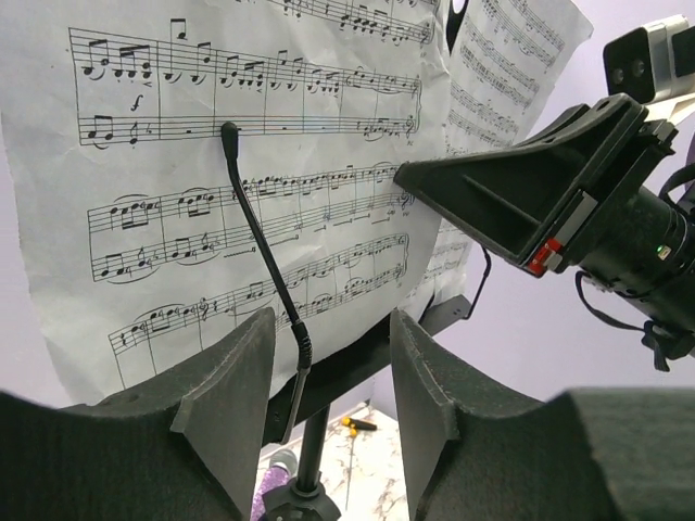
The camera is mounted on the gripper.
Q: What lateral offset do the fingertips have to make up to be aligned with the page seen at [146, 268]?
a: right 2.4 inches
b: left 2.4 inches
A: b
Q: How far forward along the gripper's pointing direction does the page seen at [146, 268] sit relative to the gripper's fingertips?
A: 0.4 inches.
